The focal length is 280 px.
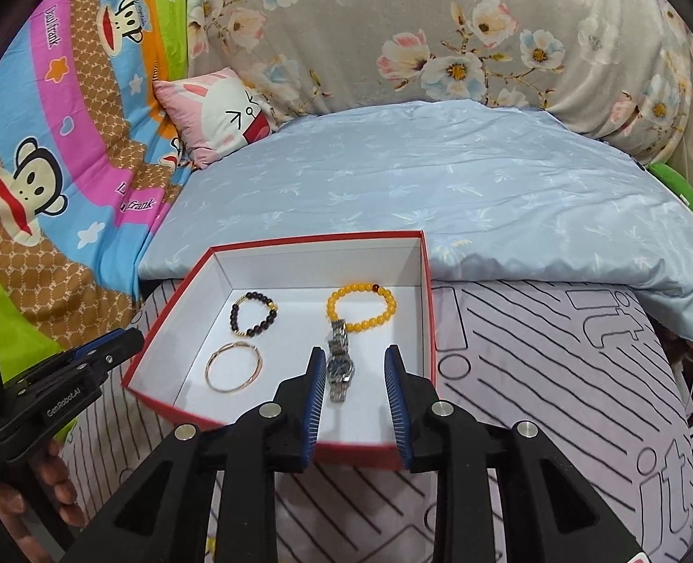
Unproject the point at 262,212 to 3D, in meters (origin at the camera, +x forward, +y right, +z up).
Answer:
(0.392, -0.122, 0.100)

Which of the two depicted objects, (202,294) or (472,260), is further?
(202,294)

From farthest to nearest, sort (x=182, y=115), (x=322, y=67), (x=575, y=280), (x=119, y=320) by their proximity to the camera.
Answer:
(x=322, y=67) → (x=182, y=115) → (x=119, y=320) → (x=575, y=280)

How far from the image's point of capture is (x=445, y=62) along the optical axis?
67.4 cm

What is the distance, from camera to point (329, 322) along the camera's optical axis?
0.875 feet

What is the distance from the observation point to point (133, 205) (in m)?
0.45

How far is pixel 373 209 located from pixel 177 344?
0.894 feet

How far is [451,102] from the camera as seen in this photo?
0.75 meters

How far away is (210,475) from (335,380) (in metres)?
0.16

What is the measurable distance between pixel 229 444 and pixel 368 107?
101.9cm

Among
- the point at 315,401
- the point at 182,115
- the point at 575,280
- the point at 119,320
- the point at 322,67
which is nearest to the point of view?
the point at 315,401

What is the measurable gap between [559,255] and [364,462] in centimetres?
27.0

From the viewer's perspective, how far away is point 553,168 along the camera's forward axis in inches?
15.88

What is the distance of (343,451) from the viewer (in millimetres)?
124

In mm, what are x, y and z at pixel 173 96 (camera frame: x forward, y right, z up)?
(594, -522, 554)

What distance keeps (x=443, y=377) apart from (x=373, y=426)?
0.07 meters

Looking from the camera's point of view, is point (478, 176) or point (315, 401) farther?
point (478, 176)

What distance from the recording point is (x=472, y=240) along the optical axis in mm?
265

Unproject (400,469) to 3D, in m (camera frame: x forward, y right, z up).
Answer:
(0.151, 0.034, -0.120)

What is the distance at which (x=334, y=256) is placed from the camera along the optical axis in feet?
0.90

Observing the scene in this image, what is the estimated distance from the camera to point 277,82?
815 millimetres

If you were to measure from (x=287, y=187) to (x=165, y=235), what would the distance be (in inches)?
8.98

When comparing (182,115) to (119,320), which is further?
(182,115)
